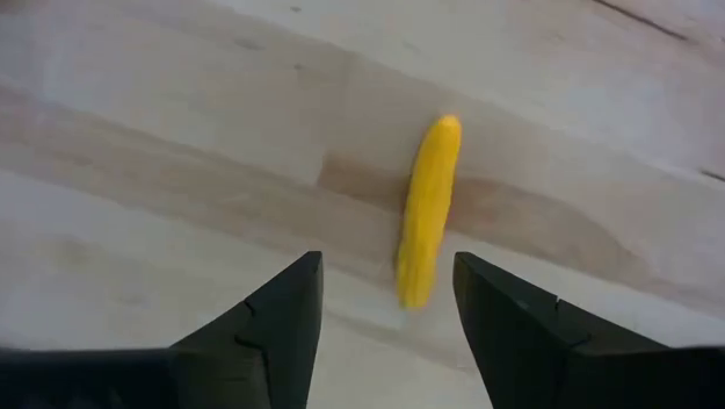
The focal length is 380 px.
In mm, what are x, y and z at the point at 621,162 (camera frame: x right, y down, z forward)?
(88, -14, 129)

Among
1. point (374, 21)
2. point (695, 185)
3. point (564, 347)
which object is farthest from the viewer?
point (695, 185)

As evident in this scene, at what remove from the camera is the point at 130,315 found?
0.139 meters

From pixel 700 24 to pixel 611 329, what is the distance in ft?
0.364

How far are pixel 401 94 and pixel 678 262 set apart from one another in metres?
0.122

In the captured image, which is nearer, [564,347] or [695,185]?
[564,347]

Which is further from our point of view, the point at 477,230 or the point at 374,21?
the point at 477,230

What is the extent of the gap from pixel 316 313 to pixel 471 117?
7.7cm

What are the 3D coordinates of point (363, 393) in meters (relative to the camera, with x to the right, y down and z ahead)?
(0.001, 0.077, 0.155)

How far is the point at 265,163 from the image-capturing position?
0.124m

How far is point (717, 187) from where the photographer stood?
0.435 ft

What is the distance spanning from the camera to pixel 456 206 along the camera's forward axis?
5.14 inches

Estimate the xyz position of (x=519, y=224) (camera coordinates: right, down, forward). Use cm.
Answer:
(5.5, 0.7, 13.4)

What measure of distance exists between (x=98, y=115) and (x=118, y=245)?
0.145 ft

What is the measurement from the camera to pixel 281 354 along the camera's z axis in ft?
0.213

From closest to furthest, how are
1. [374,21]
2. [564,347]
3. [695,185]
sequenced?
[564,347]
[374,21]
[695,185]

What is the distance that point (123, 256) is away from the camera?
0.434 ft

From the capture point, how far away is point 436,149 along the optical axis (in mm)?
119

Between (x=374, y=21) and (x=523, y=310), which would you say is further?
(x=374, y=21)

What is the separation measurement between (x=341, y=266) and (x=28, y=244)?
0.111 meters

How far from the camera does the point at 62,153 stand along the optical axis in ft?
0.406

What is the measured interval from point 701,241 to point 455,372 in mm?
104

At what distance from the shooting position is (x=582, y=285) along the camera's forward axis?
0.466 feet
